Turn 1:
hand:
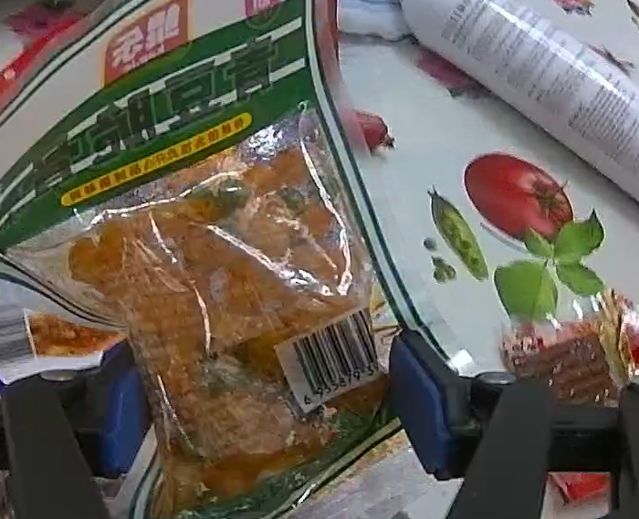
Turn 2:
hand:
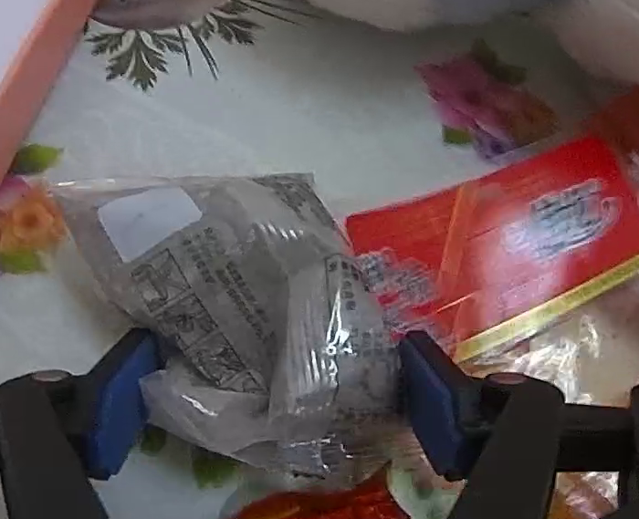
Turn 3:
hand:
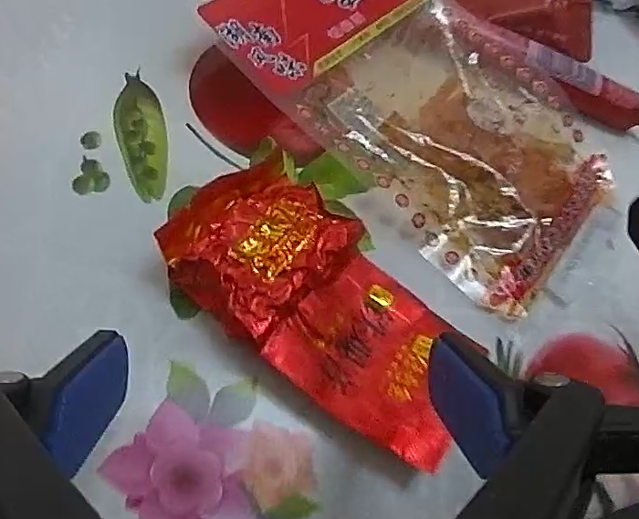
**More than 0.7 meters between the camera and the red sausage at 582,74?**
no

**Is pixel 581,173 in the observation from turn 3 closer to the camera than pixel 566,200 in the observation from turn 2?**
no

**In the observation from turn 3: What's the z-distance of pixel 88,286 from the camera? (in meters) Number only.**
0.194

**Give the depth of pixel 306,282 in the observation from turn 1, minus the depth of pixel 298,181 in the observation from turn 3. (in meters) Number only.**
-0.083

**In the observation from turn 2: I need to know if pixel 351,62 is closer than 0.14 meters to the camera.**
no

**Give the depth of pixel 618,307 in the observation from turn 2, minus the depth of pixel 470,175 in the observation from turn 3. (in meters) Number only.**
-0.049

